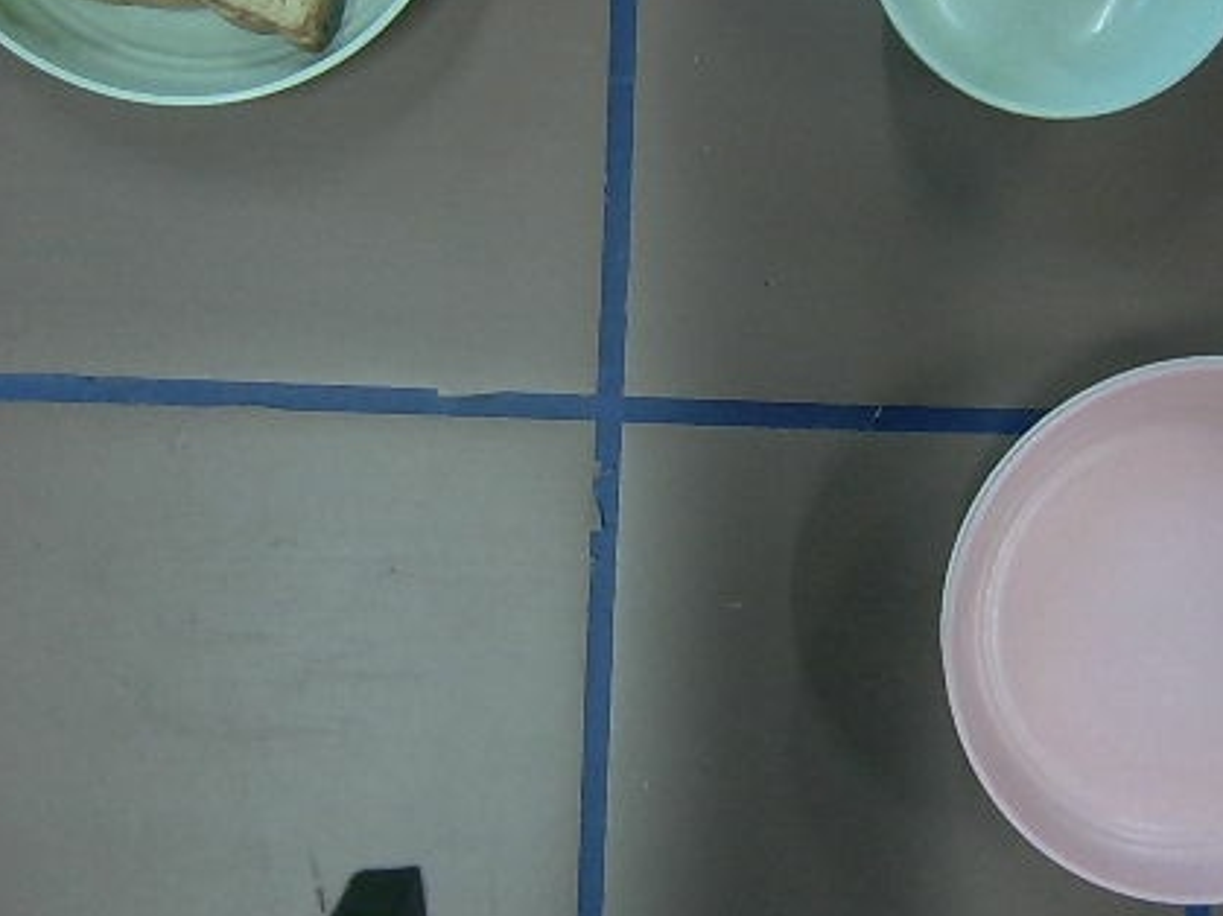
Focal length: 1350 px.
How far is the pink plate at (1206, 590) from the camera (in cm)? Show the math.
Real span ≈ 20.8 cm
Edge pixels: (1206, 360), (1206, 902)
Span in pixels = 902 − 360 = 542 px
Depth = focal length × real span / span in pixels = 1350 × 20.8 / 542 = 51.8 cm
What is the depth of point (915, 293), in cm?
51.6
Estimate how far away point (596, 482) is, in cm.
51.5
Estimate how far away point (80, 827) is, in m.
0.515
